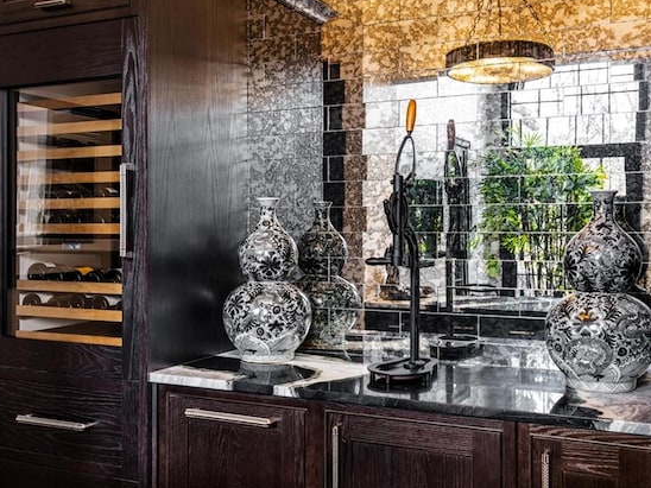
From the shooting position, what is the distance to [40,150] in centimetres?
237

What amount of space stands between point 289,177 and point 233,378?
817 mm

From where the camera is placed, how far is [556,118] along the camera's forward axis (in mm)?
2184

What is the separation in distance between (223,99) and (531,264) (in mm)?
1190

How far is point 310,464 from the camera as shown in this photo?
1.93m

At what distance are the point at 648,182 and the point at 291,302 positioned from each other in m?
1.11

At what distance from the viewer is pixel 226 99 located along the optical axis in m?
2.56

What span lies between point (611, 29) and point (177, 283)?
60.1 inches

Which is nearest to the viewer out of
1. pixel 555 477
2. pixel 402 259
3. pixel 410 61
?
pixel 555 477

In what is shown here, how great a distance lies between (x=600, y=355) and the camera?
176cm

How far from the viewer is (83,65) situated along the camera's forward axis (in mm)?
2246

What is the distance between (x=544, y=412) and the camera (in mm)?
1662

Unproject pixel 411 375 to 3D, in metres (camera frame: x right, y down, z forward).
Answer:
(0.23, 0.35, 1.93)

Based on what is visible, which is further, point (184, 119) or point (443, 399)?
point (184, 119)

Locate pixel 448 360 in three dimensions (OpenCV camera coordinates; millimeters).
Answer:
(390, 369, 2294)

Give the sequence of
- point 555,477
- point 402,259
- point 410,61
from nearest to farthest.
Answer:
point 555,477
point 402,259
point 410,61

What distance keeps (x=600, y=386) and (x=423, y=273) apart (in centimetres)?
72

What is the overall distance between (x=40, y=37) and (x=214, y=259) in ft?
2.94

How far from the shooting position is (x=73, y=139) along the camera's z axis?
2332 millimetres

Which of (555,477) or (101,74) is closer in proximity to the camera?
(555,477)

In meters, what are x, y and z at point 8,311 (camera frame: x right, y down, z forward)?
(-1.03, 0.22, 2.39)

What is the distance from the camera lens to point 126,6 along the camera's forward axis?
7.17 ft
